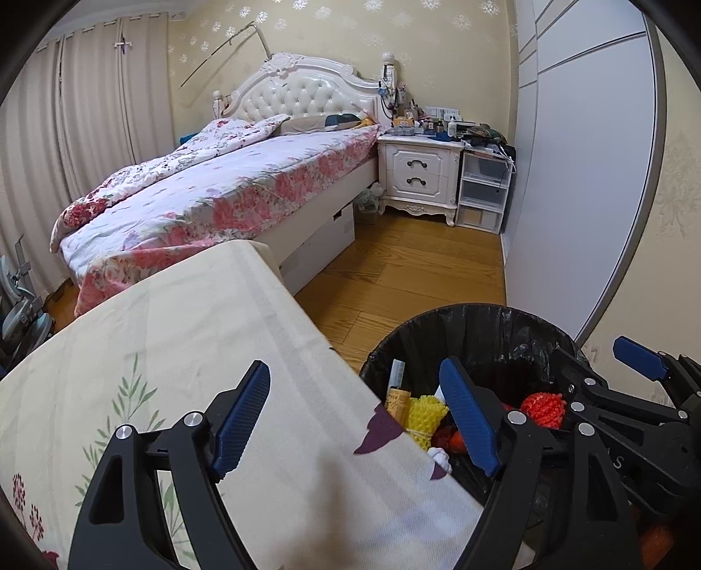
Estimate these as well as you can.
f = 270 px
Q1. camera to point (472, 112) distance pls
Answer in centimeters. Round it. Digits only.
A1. 147

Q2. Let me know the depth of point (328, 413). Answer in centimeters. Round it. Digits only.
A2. 15

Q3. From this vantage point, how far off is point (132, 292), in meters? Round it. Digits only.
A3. 0.26

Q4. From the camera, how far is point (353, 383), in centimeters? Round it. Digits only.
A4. 17

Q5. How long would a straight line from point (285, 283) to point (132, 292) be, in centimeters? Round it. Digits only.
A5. 86

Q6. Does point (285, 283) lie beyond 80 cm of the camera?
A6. yes

